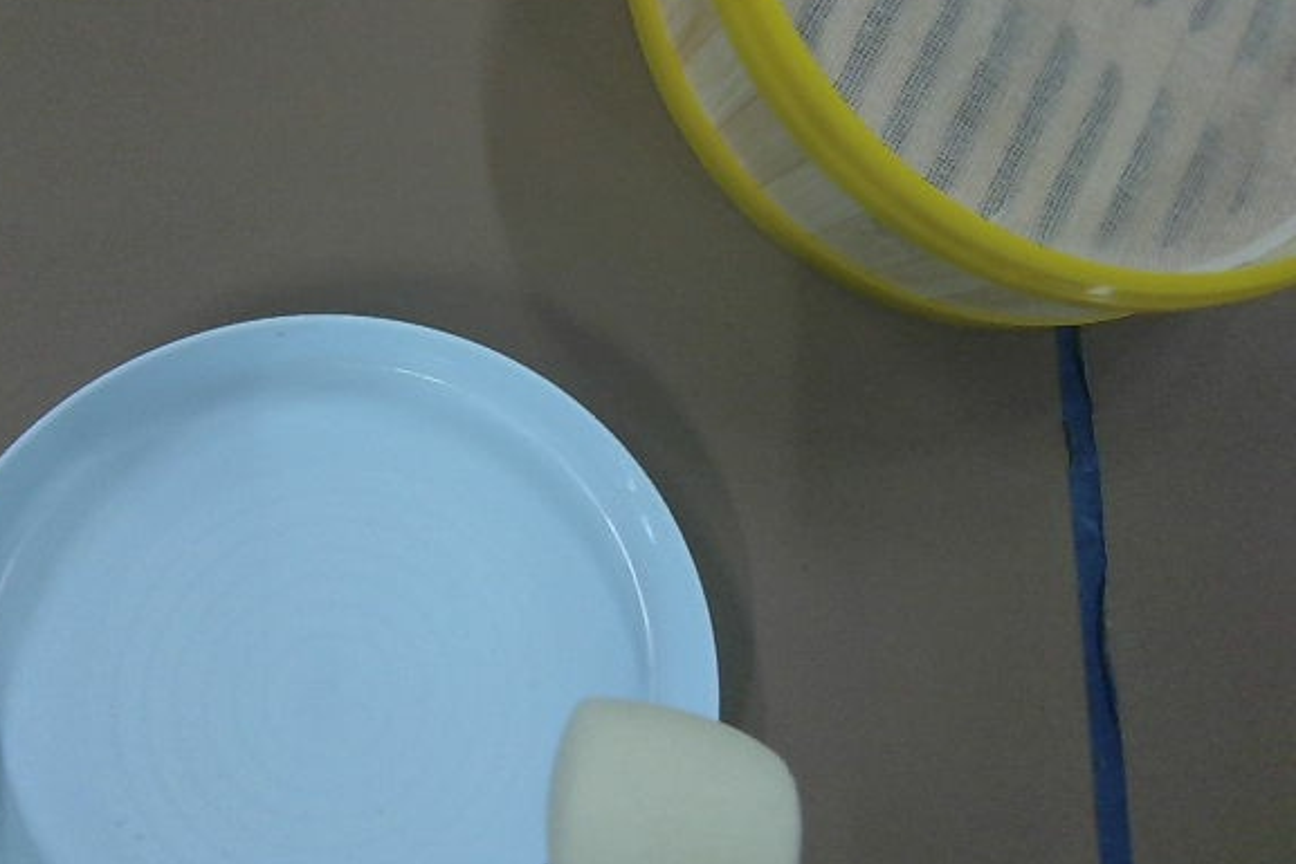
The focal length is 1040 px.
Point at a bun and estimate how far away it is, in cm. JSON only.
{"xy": [668, 811], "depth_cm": 15.0}
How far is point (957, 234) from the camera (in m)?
0.22
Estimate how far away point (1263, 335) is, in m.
0.30
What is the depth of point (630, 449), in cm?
27.3
